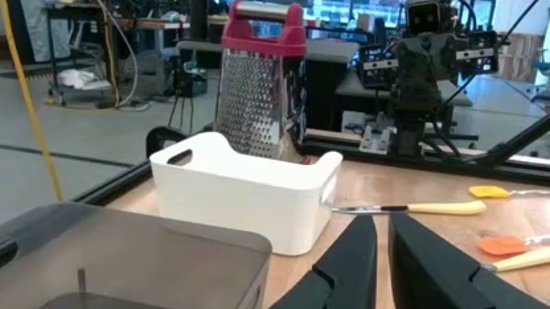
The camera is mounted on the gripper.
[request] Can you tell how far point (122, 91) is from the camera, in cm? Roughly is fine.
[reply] 471 cm
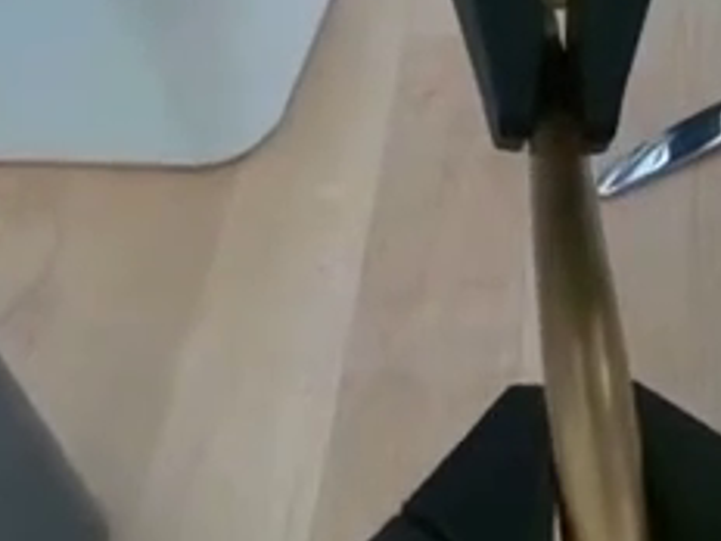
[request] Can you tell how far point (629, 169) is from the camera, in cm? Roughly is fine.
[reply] 29 cm
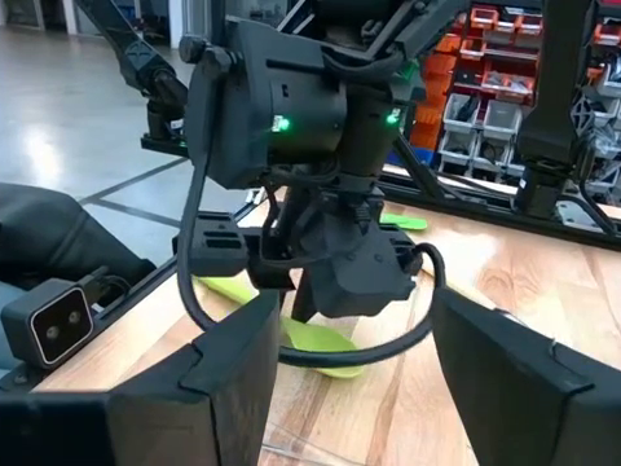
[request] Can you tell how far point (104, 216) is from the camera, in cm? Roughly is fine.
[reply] 215 cm
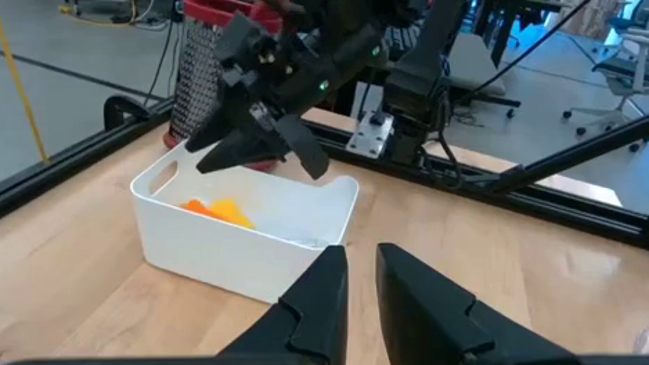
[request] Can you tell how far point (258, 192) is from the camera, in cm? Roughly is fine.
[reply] 50 cm
